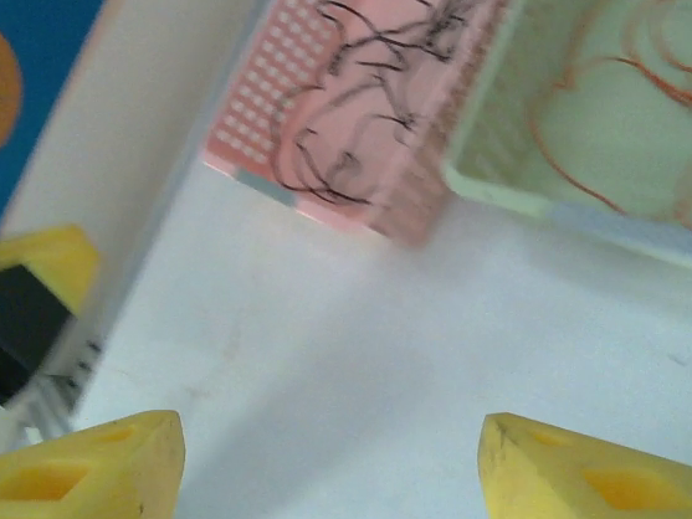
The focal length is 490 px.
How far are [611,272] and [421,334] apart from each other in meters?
0.126

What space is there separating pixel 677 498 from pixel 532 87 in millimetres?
299

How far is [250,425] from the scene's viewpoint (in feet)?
1.360

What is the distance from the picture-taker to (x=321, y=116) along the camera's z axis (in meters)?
0.461

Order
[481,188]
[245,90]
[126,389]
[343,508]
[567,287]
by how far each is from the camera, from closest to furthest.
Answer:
[481,188]
[567,287]
[343,508]
[245,90]
[126,389]

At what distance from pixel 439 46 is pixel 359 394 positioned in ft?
0.942

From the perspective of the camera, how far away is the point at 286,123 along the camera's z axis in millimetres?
470

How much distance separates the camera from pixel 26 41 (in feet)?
1.655

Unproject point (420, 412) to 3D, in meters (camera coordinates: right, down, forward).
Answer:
(0.050, 0.104, 0.333)

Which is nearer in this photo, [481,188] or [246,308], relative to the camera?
[481,188]

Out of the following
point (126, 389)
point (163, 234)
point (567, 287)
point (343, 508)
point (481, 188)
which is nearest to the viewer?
point (481, 188)

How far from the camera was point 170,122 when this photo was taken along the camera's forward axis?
0.650m

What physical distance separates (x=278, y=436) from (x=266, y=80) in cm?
31.1

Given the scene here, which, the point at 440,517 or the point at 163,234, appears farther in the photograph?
the point at 163,234

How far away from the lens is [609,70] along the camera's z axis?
1.052ft

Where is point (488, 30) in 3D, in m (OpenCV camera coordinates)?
(0.086, -0.139, 0.298)

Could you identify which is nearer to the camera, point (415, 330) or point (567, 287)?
point (567, 287)

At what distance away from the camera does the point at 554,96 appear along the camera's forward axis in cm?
33.3

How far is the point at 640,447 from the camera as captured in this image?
260 mm

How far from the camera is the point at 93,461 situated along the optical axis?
69mm

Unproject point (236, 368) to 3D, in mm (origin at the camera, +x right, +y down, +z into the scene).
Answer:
(-100, 99, 442)

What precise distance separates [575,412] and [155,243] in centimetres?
47.5

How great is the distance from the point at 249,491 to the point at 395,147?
1.009 feet
